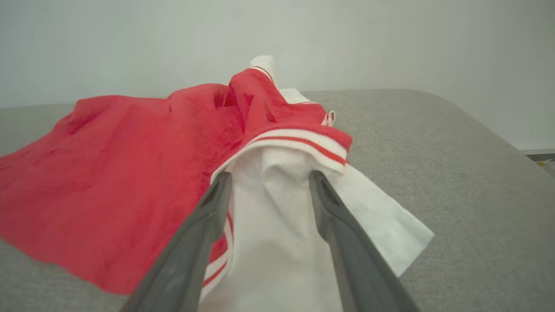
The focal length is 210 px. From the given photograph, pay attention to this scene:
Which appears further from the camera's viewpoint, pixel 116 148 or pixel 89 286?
pixel 116 148

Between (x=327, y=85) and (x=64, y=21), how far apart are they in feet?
1.926

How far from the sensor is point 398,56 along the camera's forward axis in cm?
47.6

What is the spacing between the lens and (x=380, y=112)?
29.4 cm

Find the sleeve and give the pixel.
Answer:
(278, 242)

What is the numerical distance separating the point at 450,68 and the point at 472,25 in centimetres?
9.1

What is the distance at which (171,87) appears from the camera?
511 mm

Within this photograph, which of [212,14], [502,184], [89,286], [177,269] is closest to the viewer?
[177,269]

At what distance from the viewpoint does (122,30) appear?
0.432m

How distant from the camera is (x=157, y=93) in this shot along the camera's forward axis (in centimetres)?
51.6

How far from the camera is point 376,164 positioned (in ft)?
0.687

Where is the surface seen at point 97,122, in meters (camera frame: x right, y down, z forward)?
(-0.196, -0.054, 0.224)

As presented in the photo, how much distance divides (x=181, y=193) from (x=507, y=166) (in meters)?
0.324

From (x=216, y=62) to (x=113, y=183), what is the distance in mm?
397

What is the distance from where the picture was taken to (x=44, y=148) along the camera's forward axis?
0.206 meters

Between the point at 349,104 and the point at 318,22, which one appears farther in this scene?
the point at 318,22

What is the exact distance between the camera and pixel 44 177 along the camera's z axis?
7.13 inches

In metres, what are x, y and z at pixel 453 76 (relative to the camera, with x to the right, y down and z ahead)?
(0.431, -0.237, 0.503)
